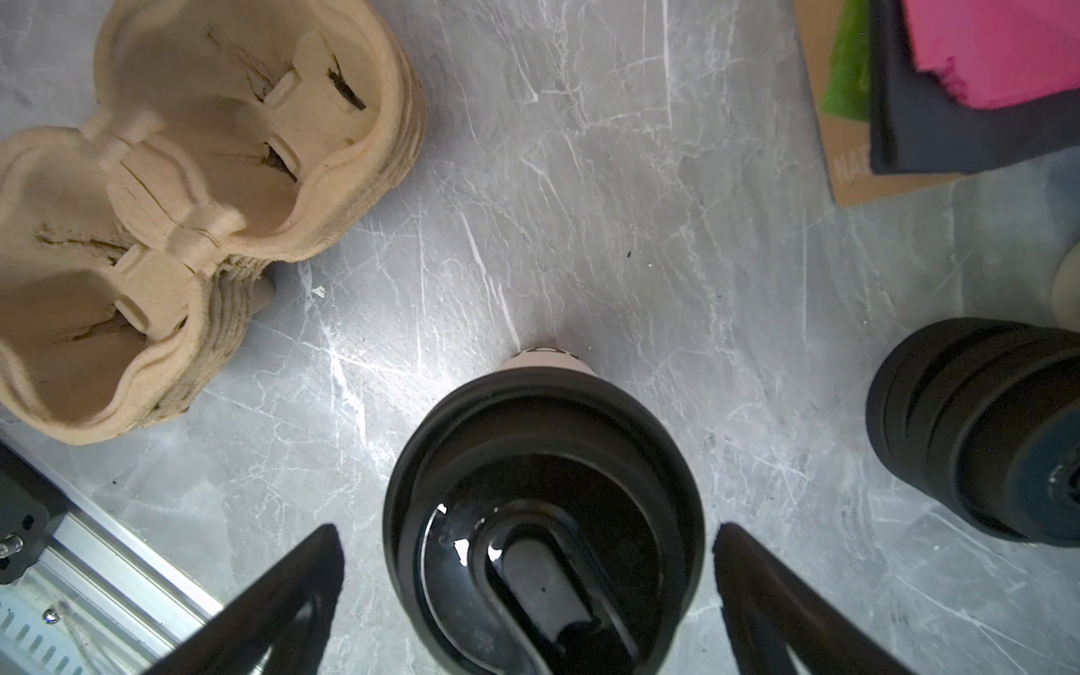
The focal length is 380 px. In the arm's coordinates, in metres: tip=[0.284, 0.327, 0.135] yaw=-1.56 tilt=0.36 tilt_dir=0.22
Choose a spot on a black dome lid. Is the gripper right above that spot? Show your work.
Black dome lid: at (543, 467)
Where the gripper would land: (523, 543)
Gap right in the picture ≈ 0.005 m
Gap up in the picture ≈ 0.020 m
Picture right, in the arm's axes = (cos(yaw), sin(yaw)) = (cos(-1.56), sin(-1.56)) = (0.011, -1.000)
Picture up, in the arm's axes = (-sin(yaw), cos(yaw)) = (1.000, 0.011)
Move = gap right · picture right + gap up · picture up = 0.005 · (0.011, -1.000) + 0.020 · (1.000, 0.011) = (0.020, -0.005) m
New position = tip + move = (0.284, 0.327) + (0.020, -0.005) = (0.304, 0.322) m
Length of the move = √(0.020² + (-0.005)²) = 0.021 m
Lined up (within 0.02 m)? 0.021 ≥ 0.02, so no
